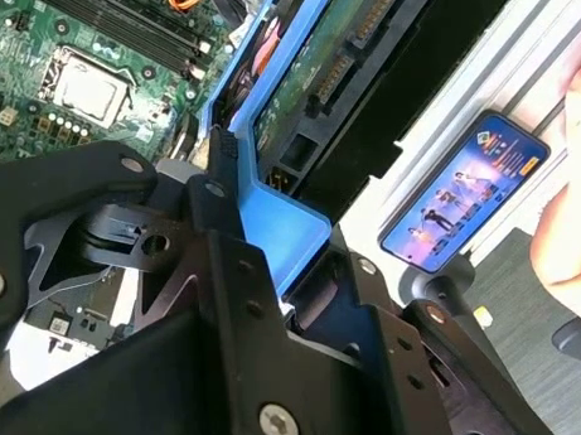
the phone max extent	16.2 centimeters
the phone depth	45.5 centimeters
